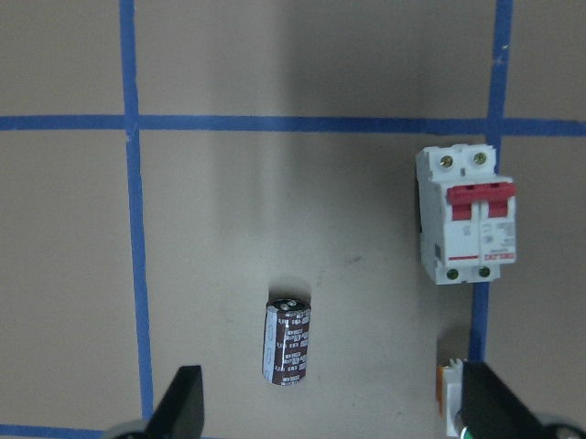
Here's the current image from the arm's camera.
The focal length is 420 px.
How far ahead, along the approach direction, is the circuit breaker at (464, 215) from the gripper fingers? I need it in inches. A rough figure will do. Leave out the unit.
3
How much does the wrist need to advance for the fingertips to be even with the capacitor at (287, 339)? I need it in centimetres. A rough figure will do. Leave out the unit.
12
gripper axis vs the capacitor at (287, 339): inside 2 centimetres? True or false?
False.
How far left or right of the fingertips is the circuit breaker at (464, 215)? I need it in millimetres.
right: 81
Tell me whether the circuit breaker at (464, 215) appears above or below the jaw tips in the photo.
Above.
